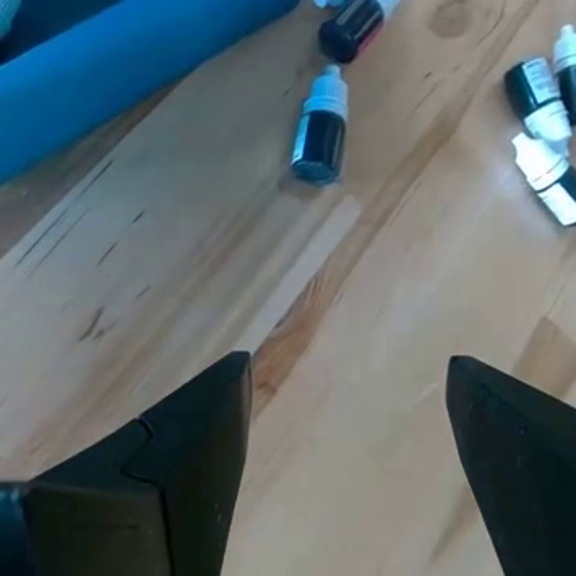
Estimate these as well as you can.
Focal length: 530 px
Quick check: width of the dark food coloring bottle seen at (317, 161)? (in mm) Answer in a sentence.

The dark food coloring bottle seen at (317, 161) is roughly 18 mm across.

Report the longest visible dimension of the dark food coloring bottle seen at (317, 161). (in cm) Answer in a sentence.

The estimate for the length of the dark food coloring bottle seen at (317, 161) is 5 cm.

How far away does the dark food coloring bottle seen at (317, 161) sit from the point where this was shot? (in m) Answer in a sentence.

The distance between the lens and the dark food coloring bottle seen at (317, 161) is 0.20 m.

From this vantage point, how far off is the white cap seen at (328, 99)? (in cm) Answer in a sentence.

The estimated depth of the white cap seen at (328, 99) from the camera is 20 cm.

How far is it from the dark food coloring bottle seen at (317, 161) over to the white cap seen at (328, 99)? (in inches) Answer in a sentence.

Going straight from the dark food coloring bottle seen at (317, 161) to the white cap seen at (328, 99) covers 1 in.

